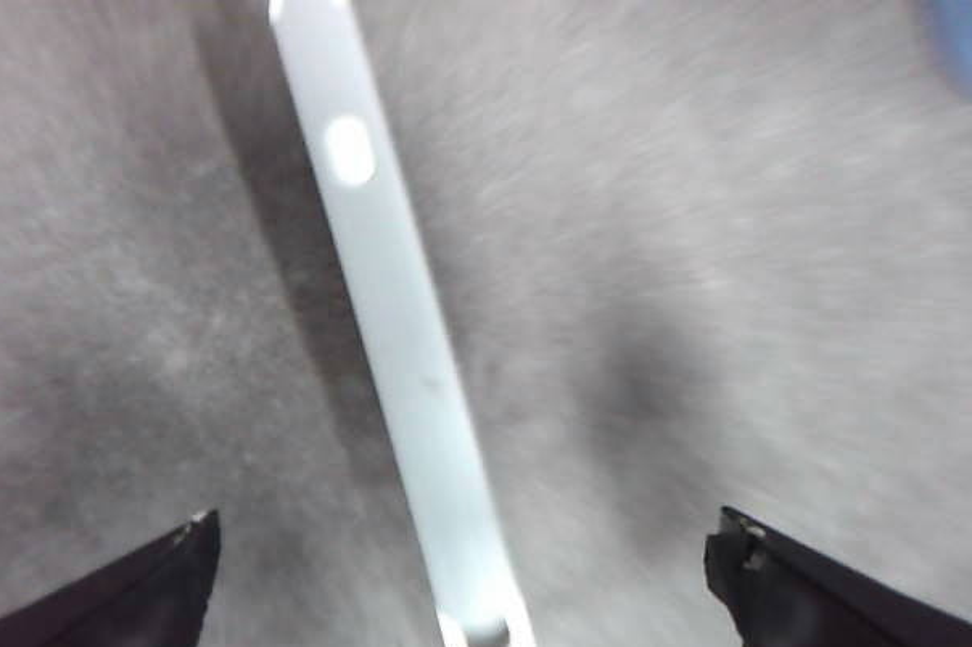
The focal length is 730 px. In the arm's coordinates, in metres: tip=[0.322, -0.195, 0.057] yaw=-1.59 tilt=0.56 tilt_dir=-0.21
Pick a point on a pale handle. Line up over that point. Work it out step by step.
Pale handle: pixel (411, 354)
Where the gripper would land: (451, 533)
Error right in the image ≈ -0.010 m
Error up in the image ≈ 0.042 m
Image right, in the arm's axes = (cos(yaw), sin(yaw)) = (cos(-1.59), sin(-1.59)) = (-0.019, -1.000)
Image up, in the arm's axes = (-sin(yaw), cos(yaw)) = (1.000, -0.019)
Move = error right × image right + error up × image up = -0.010 × (-0.019, -1.000) + 0.042 × (1.000, -0.019) = (0.042, 0.009) m
New position = tip + move = (0.322, -0.195) + (0.042, 0.009) = (0.364, -0.186) m
Distance to move = √(0.042² + 0.009²) = 0.043 m
Lined up to begin with (within 0.02 m)? 0.043 ≥ 0.02, so no
